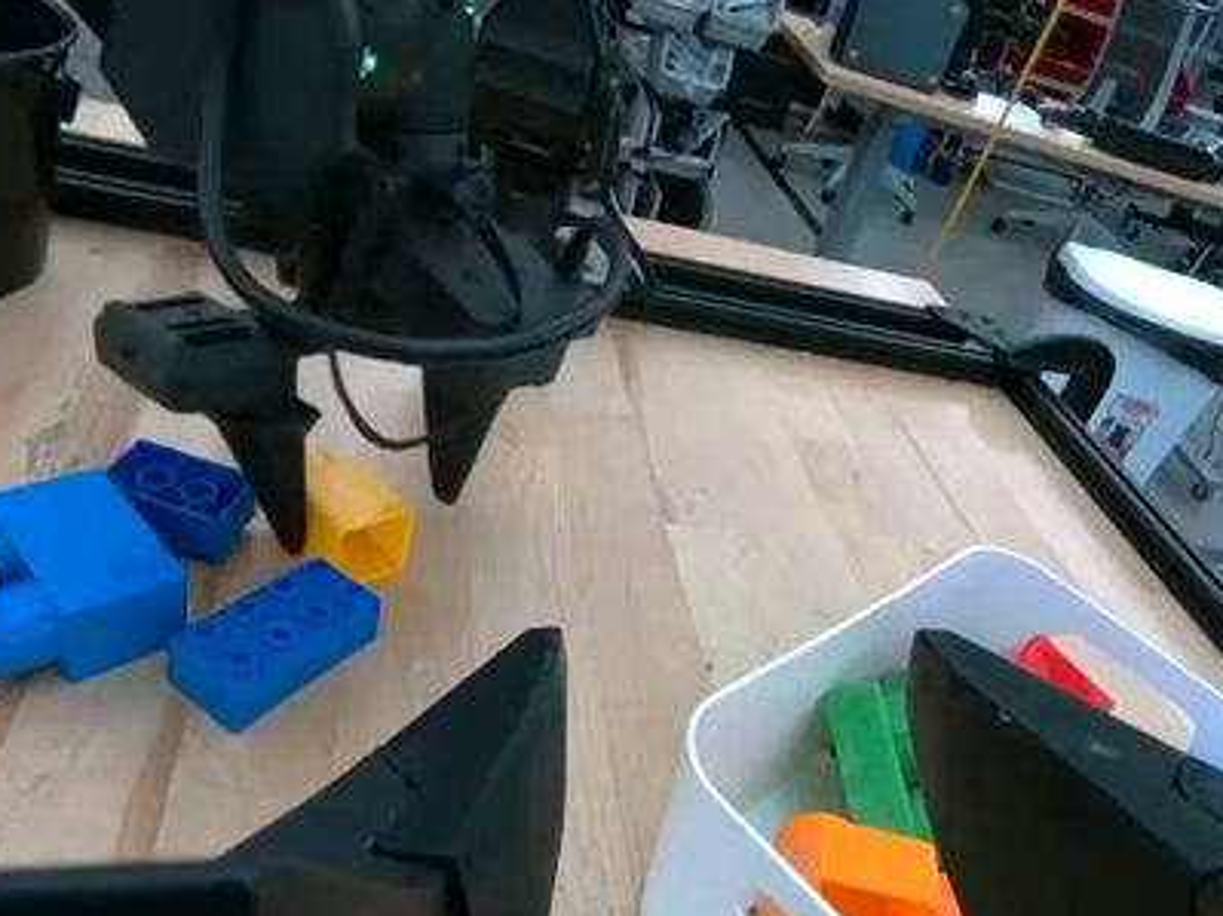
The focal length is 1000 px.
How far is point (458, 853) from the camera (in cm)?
6.2
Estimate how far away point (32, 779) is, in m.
0.282
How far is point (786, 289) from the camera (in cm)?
70.3
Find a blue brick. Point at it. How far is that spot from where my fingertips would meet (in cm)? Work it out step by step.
Where the fingertips would meet: pixel (750, 671), depth ≈ 10.9 cm
Blue brick: pixel (255, 651), depth ≈ 31.8 cm
Forward = object depth - fingertip depth = 31.8 - 10.9 = 20.9 cm
Right of the fingertips ≈ -13.8 cm
Down from the fingertips ≈ 2.9 cm
Total distance = √(forward² + right² + down²) = √(20.9² + (-13.8)² + 2.9²) = 25.2 cm
